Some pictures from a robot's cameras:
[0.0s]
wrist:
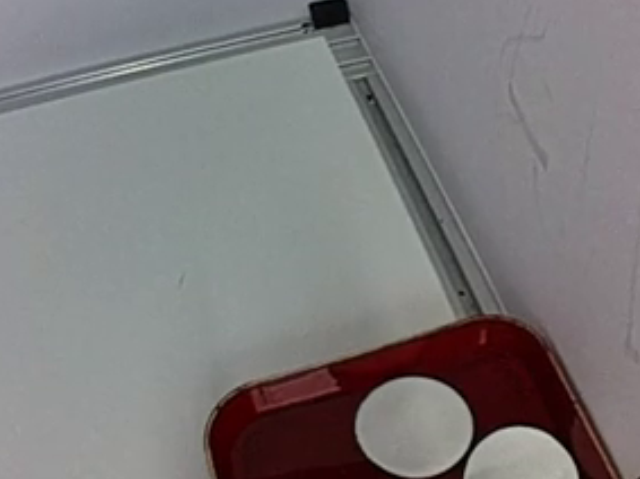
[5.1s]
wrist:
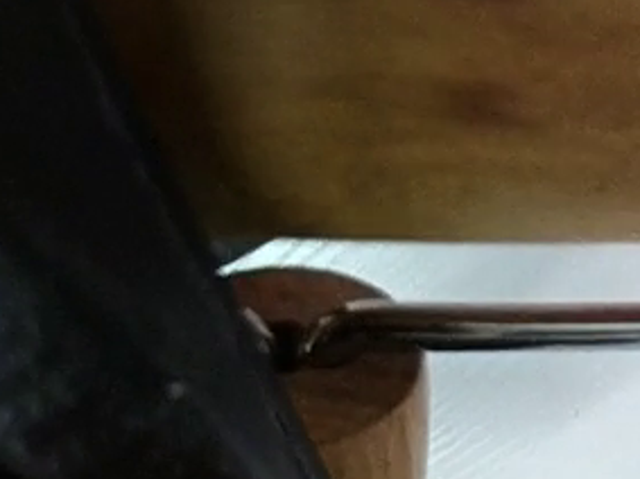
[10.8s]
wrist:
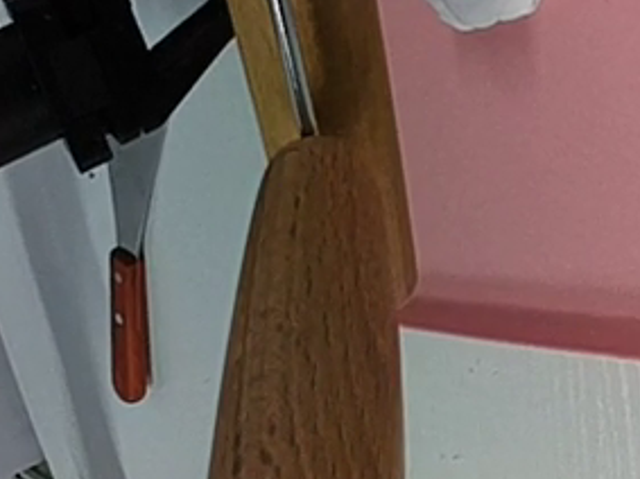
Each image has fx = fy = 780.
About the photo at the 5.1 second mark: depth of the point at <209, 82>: 0.047 m
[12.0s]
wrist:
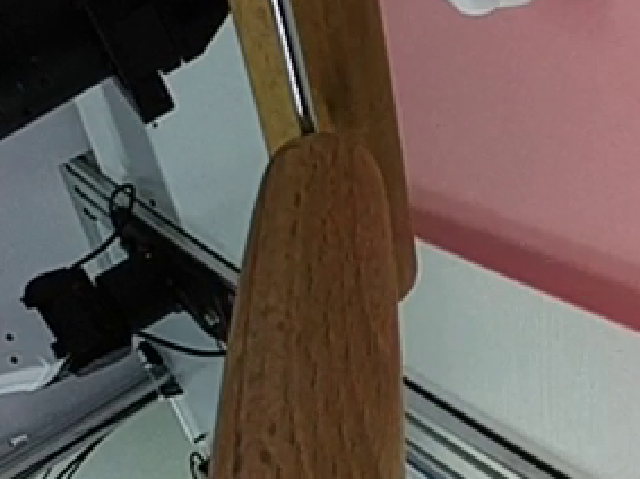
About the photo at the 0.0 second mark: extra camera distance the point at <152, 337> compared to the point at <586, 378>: 0.072 m
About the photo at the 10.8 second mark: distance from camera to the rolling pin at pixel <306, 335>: 0.107 m
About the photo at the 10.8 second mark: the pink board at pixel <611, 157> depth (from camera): 0.243 m
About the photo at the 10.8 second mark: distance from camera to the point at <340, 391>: 0.101 m
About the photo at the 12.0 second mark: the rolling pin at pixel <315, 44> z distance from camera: 0.145 m
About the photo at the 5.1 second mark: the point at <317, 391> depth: 0.069 m
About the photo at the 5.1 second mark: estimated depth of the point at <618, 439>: 0.222 m
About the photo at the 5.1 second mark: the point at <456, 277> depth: 0.216 m
